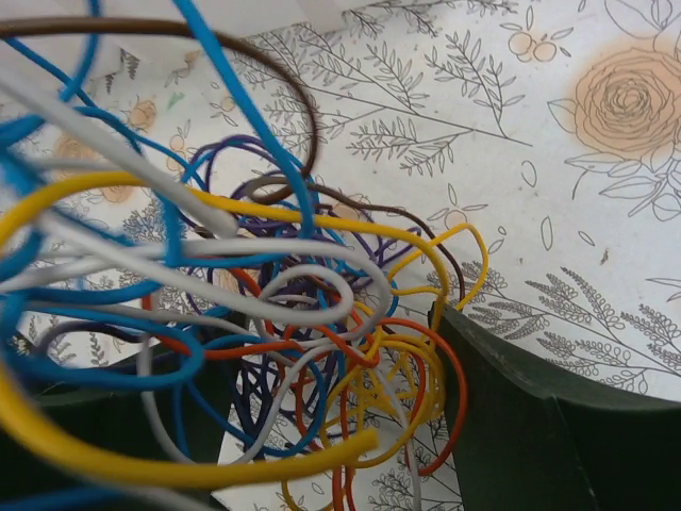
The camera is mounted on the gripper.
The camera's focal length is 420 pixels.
Seen from the camera, pixel (x=292, y=79) lies at a depth of 0.203 meters.
The distance between the lens and pixel (x=419, y=459) is 0.170 meters.
Comparing how far pixel (x=476, y=493) and pixel (x=219, y=89) are from the camera, the farther is pixel (x=219, y=89).
Taking depth into account, pixel (x=219, y=89) and pixel (x=445, y=281) are 0.158 meters apart.
Pixel (x=529, y=162) sits 0.164 meters from the camera.
The camera is separated from pixel (x=445, y=281) by 0.144 meters.
